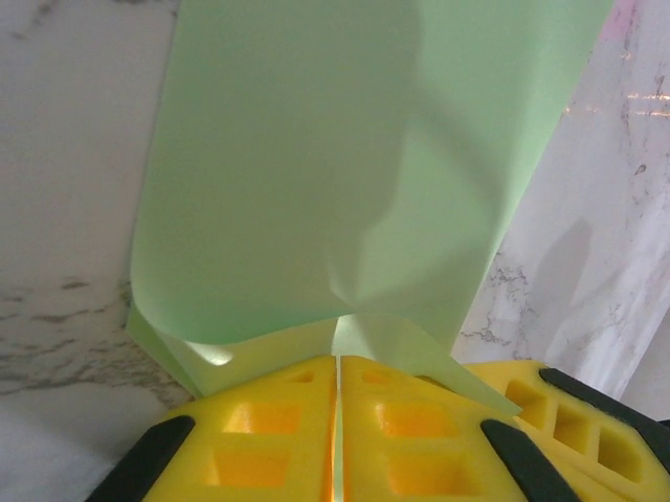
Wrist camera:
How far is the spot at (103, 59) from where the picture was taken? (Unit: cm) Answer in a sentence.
The camera is separated from the spot at (103, 59) by 4.4 cm.
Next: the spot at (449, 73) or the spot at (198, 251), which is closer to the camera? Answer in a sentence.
Weighing the spot at (449, 73) against the spot at (198, 251) for camera distance, the nearer is the spot at (198, 251).
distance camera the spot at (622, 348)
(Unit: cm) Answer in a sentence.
The distance from the camera to the spot at (622, 348) is 37.7 cm.
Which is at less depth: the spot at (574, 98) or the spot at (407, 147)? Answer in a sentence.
Of the spot at (574, 98) and the spot at (407, 147), nearest the camera position is the spot at (407, 147).
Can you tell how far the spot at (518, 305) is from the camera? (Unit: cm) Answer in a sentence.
The z-distance from the camera to the spot at (518, 305) is 15.5 cm.
